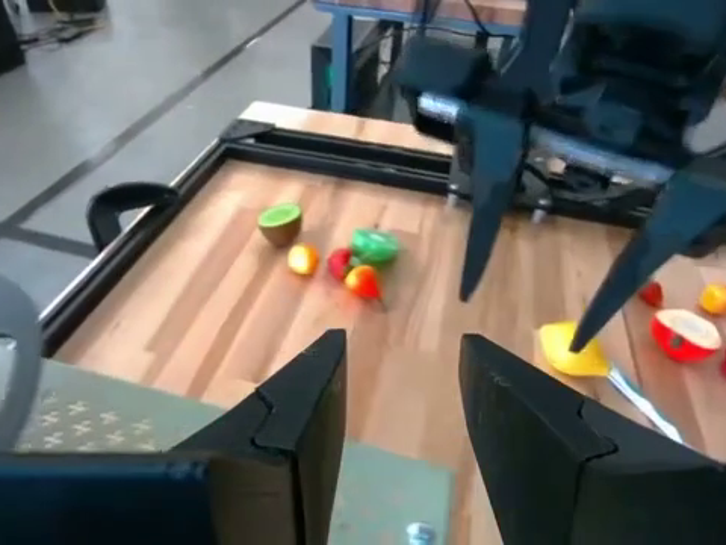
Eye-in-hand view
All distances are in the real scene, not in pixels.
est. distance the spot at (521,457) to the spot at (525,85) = 0.18 meters
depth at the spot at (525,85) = 0.21 meters
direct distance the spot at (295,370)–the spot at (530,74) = 0.18 meters
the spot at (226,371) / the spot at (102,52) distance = 3.74 meters
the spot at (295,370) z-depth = 0.08 meters
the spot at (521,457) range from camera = 0.08 meters
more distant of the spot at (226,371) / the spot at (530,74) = the spot at (226,371)
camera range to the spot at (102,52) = 3.34 meters
